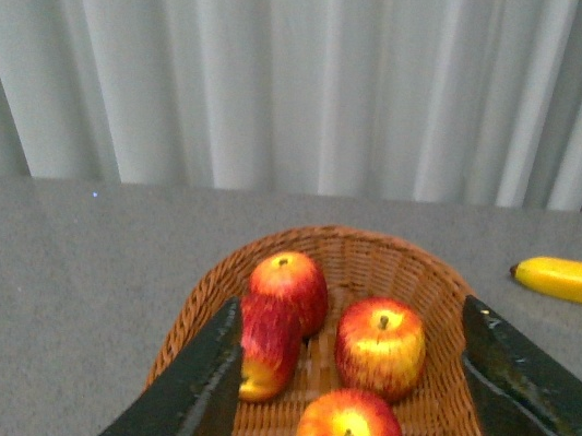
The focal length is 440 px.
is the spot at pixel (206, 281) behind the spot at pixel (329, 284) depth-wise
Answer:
no
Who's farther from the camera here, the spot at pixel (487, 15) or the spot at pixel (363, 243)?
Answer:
the spot at pixel (487, 15)
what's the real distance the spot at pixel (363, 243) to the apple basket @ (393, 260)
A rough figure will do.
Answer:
3 centimeters
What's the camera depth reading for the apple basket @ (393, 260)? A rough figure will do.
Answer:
42 centimeters
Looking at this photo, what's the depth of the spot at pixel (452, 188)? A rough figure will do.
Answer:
63 centimeters
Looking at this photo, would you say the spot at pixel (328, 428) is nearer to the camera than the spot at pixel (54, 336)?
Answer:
yes
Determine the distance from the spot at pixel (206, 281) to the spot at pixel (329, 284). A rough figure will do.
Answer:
13 centimeters
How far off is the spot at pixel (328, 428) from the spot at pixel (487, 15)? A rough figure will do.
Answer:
51 centimeters
